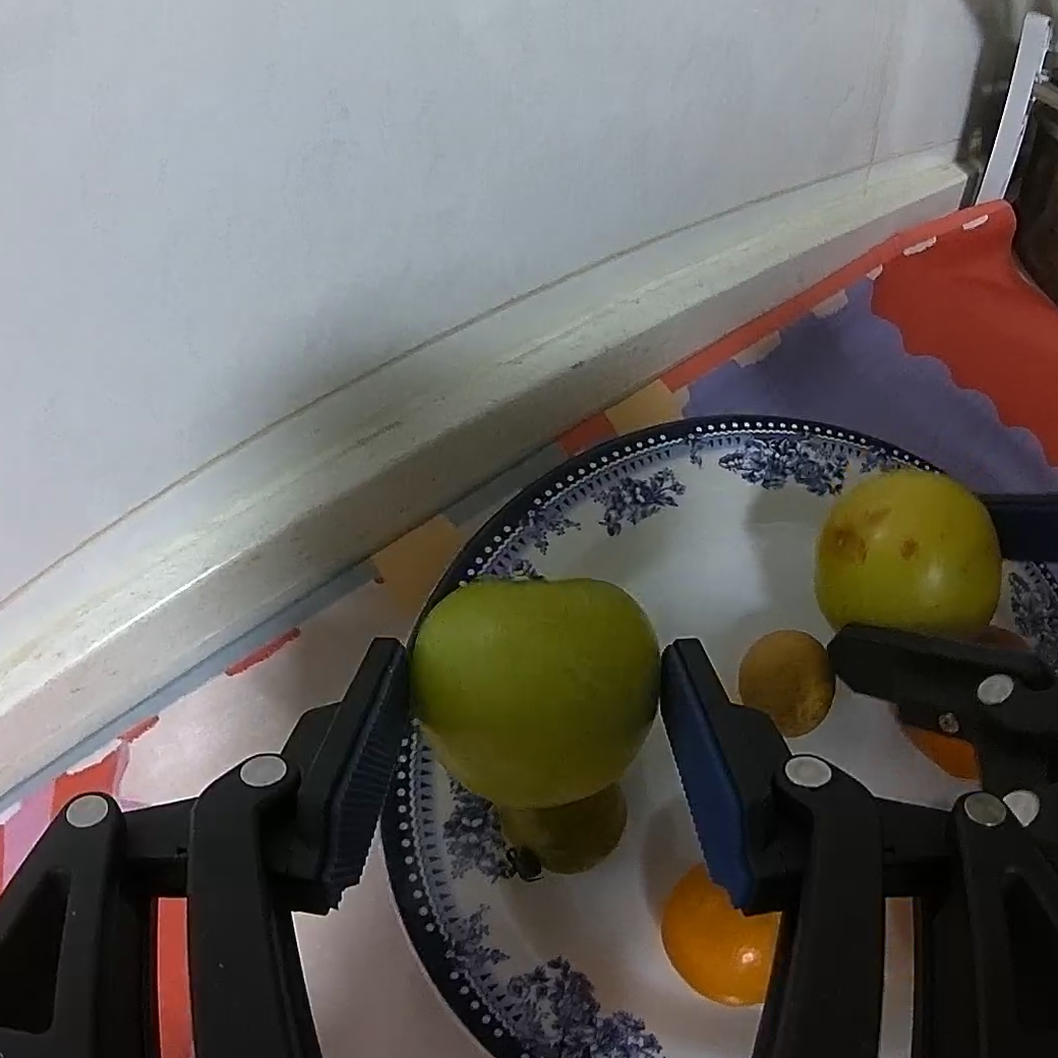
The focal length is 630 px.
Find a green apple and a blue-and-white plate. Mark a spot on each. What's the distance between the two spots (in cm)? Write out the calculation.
Green apple: at (538, 685), depth ≈ 10.0 cm
Blue-and-white plate: at (543, 990), depth ≈ 11.0 cm
Gap across the image ≈ 8.2 cm
Depth gap = 11.0 - 10.0 = 1.0 cm
Total distance = √(gap across the image² + depth gap²) = √(8.2² + 1.0²) = 8.3 cm
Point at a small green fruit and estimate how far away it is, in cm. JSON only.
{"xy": [574, 832], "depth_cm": 12.4}
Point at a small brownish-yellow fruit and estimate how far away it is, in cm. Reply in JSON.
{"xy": [787, 682], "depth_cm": 14.0}
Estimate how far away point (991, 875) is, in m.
0.048
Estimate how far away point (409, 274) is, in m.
0.147
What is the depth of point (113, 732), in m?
0.149
